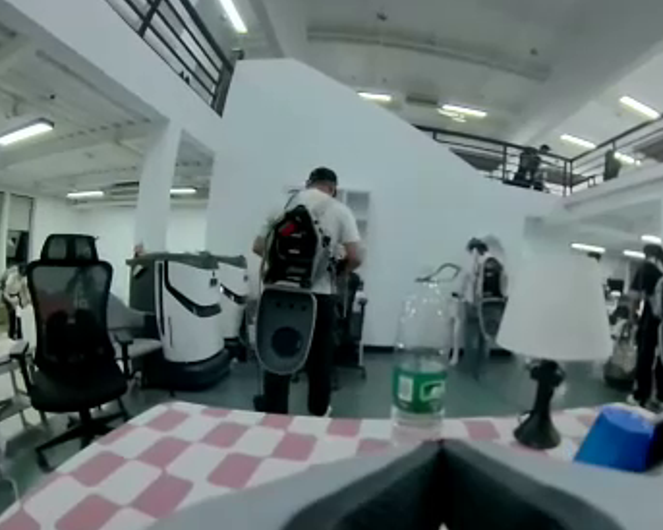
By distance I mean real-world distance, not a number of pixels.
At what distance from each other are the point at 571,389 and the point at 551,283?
2.566 m

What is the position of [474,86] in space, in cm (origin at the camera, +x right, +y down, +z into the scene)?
(292.1, -420.4, 559.5)

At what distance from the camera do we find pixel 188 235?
209.60 inches

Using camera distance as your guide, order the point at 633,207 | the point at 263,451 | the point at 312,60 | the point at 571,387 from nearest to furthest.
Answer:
the point at 263,451 → the point at 571,387 → the point at 633,207 → the point at 312,60

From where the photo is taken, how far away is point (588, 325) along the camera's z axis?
0.309 metres

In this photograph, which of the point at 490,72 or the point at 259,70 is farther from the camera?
the point at 490,72

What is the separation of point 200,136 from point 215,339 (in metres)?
2.106

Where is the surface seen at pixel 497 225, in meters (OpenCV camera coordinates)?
(1.898, -0.513, 3.018)

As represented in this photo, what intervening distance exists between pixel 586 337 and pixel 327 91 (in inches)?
141.14

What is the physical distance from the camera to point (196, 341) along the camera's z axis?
2214 mm

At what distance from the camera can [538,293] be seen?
370 mm

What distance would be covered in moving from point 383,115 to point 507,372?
3.123 metres

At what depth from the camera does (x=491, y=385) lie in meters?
2.142

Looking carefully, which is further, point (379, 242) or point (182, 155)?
point (182, 155)

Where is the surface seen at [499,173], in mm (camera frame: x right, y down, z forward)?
(2858, -1734, 4495)

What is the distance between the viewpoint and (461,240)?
3.035m

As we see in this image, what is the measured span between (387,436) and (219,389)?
2055 millimetres

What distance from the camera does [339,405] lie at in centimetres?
193.9

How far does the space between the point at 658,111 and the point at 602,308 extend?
24.022ft

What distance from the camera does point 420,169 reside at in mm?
3068

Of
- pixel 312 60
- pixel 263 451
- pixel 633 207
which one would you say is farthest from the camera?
pixel 312 60

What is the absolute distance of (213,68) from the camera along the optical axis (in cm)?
333.1

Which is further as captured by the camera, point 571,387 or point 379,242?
point 379,242
